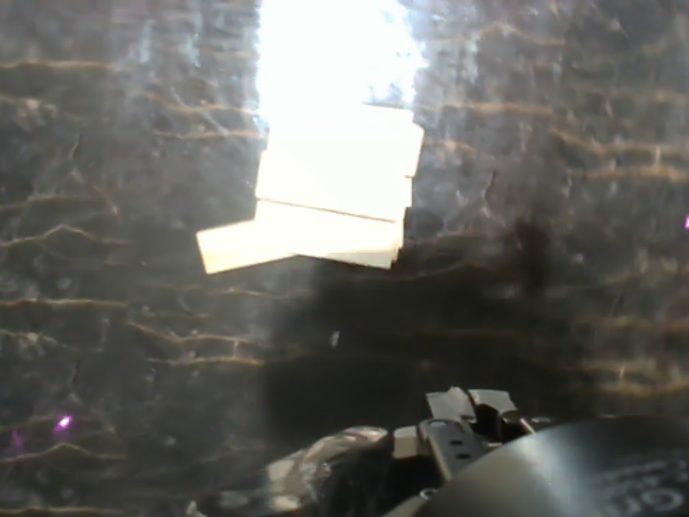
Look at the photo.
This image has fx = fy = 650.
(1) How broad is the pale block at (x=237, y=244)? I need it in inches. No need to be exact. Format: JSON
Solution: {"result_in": 1}
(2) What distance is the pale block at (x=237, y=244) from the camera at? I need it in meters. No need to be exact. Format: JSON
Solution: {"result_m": 0.37}
